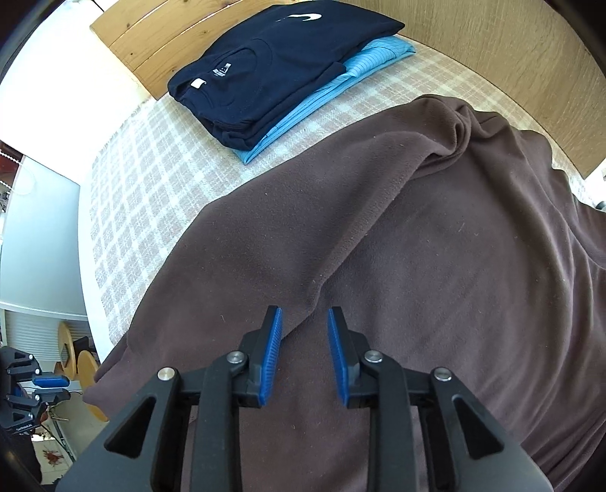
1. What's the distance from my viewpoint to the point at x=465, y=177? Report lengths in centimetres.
16.9 centimetres
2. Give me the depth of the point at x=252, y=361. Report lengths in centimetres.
7.6 centimetres
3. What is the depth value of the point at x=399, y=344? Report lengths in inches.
5.8 inches
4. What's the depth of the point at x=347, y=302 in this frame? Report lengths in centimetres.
16.6 centimetres
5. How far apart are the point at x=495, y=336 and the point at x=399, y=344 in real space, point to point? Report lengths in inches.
3.4 inches
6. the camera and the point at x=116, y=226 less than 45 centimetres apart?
yes
